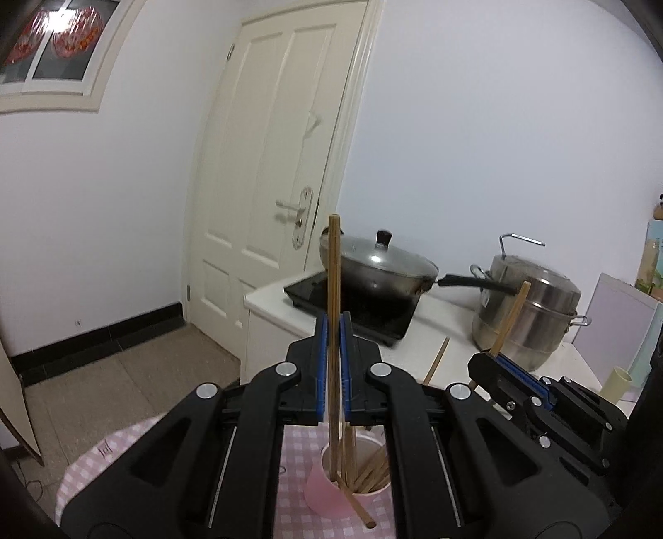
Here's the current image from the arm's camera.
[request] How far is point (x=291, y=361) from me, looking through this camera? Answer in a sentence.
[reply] The distance from the camera to point (x=291, y=361) is 84 mm.
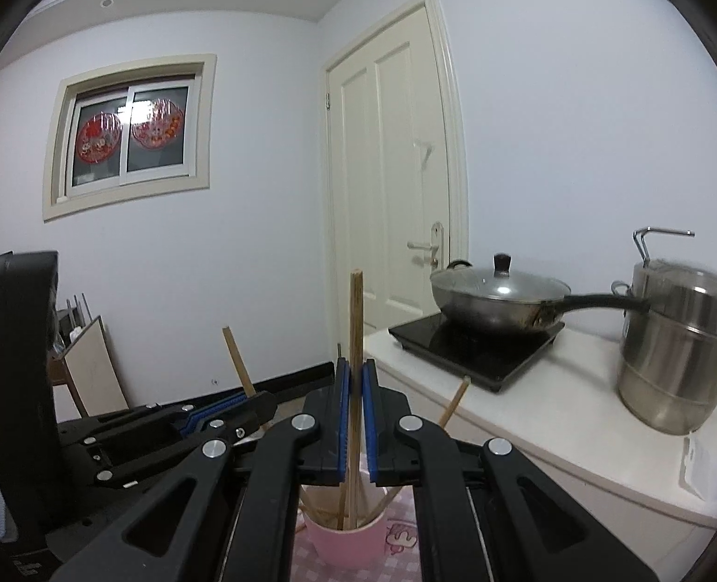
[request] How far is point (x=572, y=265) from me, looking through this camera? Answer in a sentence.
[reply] The distance from the camera to point (x=572, y=265) is 608 mm.
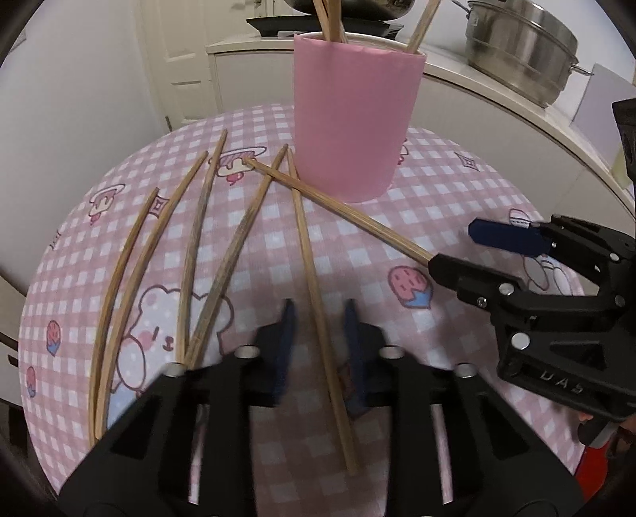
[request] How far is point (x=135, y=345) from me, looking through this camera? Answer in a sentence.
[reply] The distance from the camera to point (x=135, y=345) is 106 mm.
